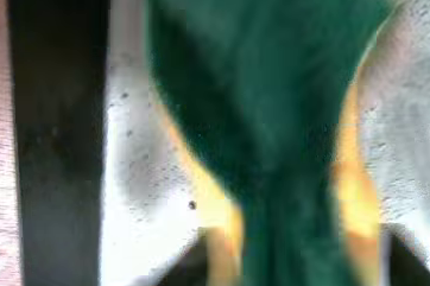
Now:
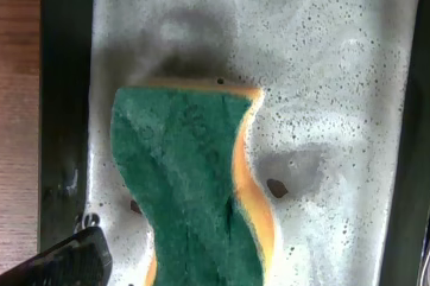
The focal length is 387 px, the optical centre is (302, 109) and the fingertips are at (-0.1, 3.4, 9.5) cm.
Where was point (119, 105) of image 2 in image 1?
out of view
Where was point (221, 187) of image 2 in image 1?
[318, 155]
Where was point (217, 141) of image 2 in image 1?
[323, 76]
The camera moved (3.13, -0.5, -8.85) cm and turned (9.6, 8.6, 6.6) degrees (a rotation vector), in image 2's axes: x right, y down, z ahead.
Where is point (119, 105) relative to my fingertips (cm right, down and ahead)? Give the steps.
Match in image 1: out of view, so can't triangulate
Estimated depth ≈ 17.6 cm
Right of the camera = (x − centre x) × depth ÷ focal length = (119 − 302) × 17.6 ÷ 387 = -8.3 cm
Down from the camera = (y − centre y) × depth ÷ focal length = (105 − 109) × 17.6 ÷ 387 = -0.2 cm
From the fingertips = (right, down, depth) − fingertips = (-8.3, -0.2, 17.6) − (-0.1, 3.4, 9.5) = (-8.2, -3.6, 8.1) cm
Would closing now pinch that exact spot? no
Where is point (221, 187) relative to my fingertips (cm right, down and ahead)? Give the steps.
Match in image 1: (318, 155)
Lens distortion: small
Without the rotation = (318, 155) rotated by (-9.6, -8.6, -6.6) degrees = (269, 224)
Shift in x = 269 − 221 = 48 px
Pixels from centre = 269 − 302 = -33 px
Depth = (focal length × move right − pixels from centre × move ahead) ÷ shift = (387 × 3.13 − (-33) × (-8.85)) ÷ 48 = (1211.31 − 292.05) ÷ 48 = 919.26 ÷ 48 = 19.2 cm
Right of the camera = (x − centre x) × depth ÷ focal length = (221 − 302) × 19.2 ÷ 387 = -4.0 cm
Down from the camera = (y − centre y) × depth ÷ focal length = (187 − 109) × 19.2 ÷ 387 = 3.9 cm
From the fingertips = (right, down, depth) − fingertips = (-4.0, 3.9, 19.2) − (-0.1, 3.4, 9.5) = (-3.9, 0.5, 9.7) cm
Would closing now pinch that exact spot? no
